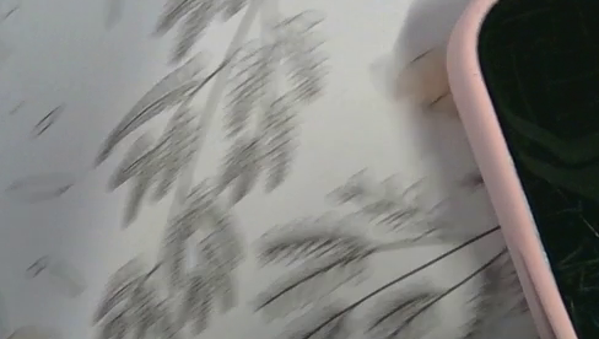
**Question:** How far away from the viewer does the spot at pixel (195, 98) sit? Reply in plain English.
**Answer:** The depth of the spot at pixel (195, 98) is 10.3 centimeters.

**Question:** is the camera less than 4.7 centimeters away from the spot at pixel (497, 68)
Yes or no?
**Answer:** No

**Question:** What's the distance to the spot at pixel (582, 41) from the camera position? Reply in plain English.
**Answer:** Seen from the camera, the spot at pixel (582, 41) lies at a depth of 9.3 centimeters.

